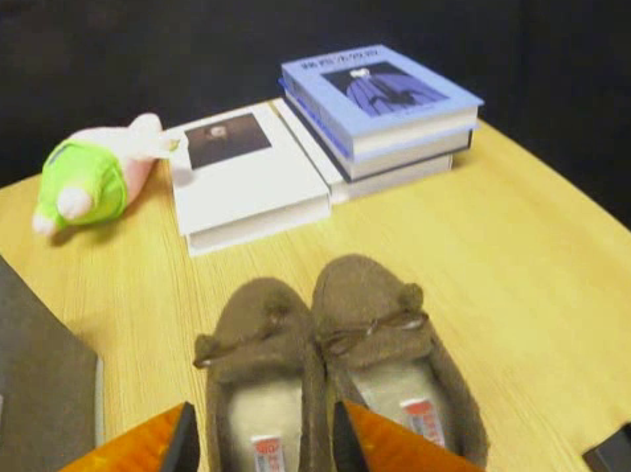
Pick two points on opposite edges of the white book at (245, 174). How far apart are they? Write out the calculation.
True size ≈ 16.0 cm
Edge pixels: (173, 194), (307, 157)
Apparent size = √((307 - 173)² + (194 - 157)²) = 139 px
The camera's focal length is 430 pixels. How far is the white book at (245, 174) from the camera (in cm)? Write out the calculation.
Depth = focal length × true size / apparent size = 430 × 16.0 / 139 = 49.5 cm
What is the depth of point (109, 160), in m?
0.456
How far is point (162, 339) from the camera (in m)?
0.362
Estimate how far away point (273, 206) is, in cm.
43.3
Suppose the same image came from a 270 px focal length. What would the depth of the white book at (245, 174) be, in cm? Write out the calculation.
Depth = focal length × true size / apparent size = 270 × 16.0 / 139 = 31.1 cm
